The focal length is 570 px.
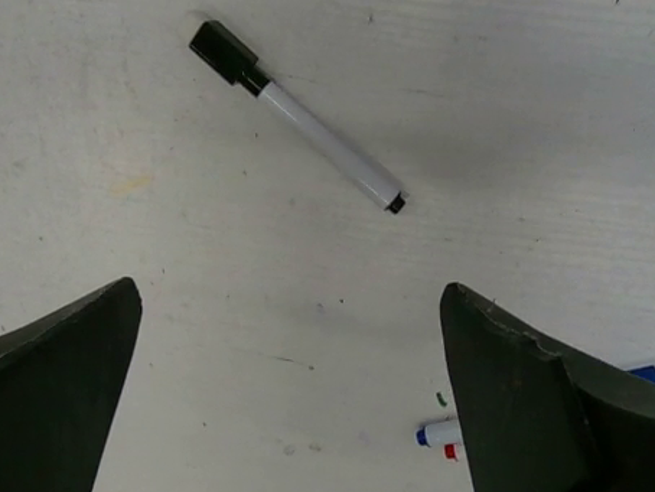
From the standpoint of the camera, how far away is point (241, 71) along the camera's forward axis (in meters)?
0.217

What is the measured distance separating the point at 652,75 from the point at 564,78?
28 mm

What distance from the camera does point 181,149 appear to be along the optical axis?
0.246m

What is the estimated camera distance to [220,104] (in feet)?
0.767

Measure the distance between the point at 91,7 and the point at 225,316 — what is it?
0.491 ft

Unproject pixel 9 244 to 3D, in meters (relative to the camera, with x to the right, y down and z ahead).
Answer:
(-0.169, -0.001, 0.293)

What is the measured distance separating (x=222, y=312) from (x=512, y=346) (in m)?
0.192

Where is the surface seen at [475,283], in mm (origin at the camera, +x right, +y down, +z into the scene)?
(61, 15, 235)

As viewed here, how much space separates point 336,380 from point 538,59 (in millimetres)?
165

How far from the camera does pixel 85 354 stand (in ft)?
0.377

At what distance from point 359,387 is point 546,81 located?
15.6cm

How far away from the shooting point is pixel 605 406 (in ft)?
0.243

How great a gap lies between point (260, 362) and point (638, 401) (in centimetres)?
21.9

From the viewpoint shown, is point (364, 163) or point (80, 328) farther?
point (364, 163)

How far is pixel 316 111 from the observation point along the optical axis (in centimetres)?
22.5

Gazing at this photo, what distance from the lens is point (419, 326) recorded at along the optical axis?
25.0 centimetres

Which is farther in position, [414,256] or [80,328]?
[414,256]

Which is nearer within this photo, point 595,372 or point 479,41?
point 595,372

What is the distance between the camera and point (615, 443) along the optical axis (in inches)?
2.68

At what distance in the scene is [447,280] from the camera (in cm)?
23.8

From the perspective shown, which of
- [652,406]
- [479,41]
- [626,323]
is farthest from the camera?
[626,323]

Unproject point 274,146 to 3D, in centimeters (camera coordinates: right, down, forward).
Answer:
(-2.2, -4.2, 23.5)

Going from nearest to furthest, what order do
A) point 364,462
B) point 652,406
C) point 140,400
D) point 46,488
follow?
point 652,406
point 46,488
point 364,462
point 140,400
